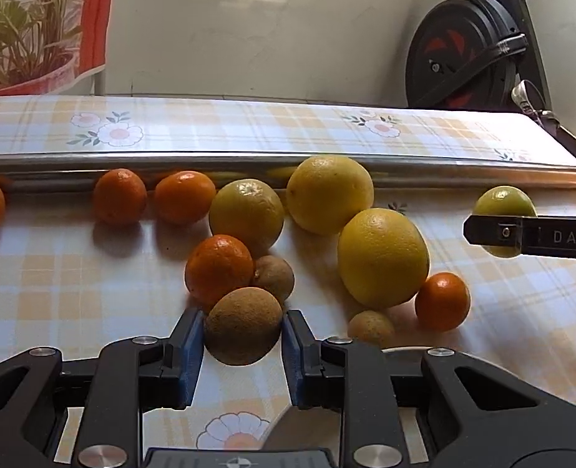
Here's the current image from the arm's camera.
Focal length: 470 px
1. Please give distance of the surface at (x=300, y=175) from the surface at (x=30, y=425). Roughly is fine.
255 millimetres
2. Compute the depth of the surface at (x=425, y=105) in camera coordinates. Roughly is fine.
1384 millimetres
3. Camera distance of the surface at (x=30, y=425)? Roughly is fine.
67 millimetres
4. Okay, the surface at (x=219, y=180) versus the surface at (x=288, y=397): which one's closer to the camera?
The surface at (x=288, y=397)
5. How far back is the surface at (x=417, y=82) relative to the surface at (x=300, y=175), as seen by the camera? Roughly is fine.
1120 millimetres
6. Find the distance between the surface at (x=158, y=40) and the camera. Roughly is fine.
1281 millimetres
